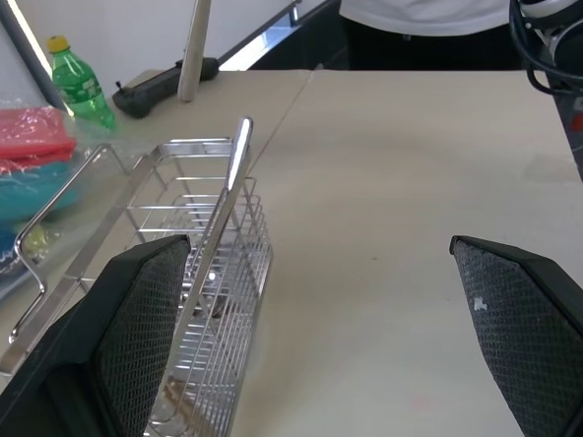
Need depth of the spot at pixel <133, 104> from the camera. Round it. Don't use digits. twenty-five inches
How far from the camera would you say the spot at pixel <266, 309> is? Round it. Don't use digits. thirteen inches
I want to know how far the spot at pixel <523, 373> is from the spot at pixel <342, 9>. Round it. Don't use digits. thirty-four inches
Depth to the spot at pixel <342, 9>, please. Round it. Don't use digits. thirty-one inches
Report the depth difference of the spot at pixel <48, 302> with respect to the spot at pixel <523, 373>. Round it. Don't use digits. five inches
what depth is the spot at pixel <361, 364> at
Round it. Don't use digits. twelve inches
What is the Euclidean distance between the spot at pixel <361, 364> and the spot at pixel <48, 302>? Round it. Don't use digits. eight inches
